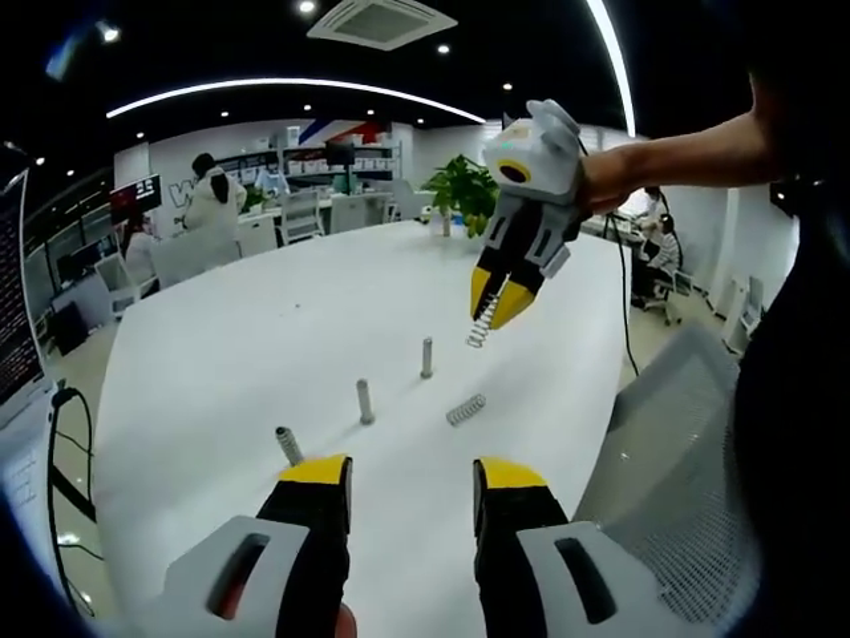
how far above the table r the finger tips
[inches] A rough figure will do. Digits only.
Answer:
5
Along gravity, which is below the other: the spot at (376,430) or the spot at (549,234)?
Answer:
spot at (376,430)
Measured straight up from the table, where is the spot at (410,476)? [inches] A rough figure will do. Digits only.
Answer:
0
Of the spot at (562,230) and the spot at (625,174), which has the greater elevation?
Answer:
spot at (625,174)
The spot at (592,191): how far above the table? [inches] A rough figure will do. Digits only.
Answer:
10
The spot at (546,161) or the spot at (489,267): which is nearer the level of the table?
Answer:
spot at (489,267)
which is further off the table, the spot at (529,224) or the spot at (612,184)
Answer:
spot at (612,184)
